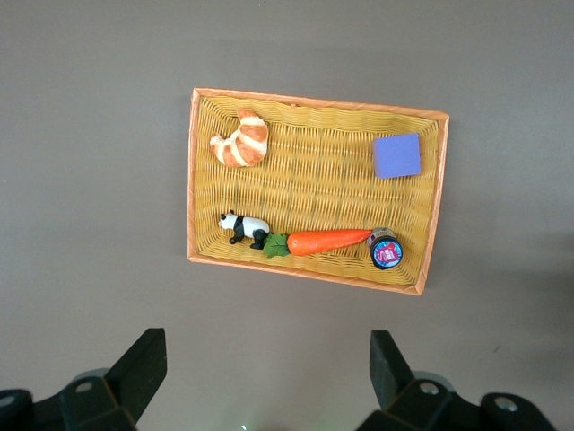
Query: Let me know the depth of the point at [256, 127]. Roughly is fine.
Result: The distance between the lens and the point at [256, 127] is 56 centimeters.
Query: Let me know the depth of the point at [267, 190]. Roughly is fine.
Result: The distance between the lens and the point at [267, 190] is 62 centimeters.
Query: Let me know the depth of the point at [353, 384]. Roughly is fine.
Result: The distance between the lens and the point at [353, 384] is 66 centimeters.
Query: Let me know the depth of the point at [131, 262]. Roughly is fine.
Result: The distance between the lens and the point at [131, 262] is 67 centimeters.
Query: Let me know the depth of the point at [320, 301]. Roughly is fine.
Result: The distance between the lens and the point at [320, 301] is 64 centimeters.
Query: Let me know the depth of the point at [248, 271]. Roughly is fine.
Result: The distance between the lens and the point at [248, 271] is 65 centimeters.
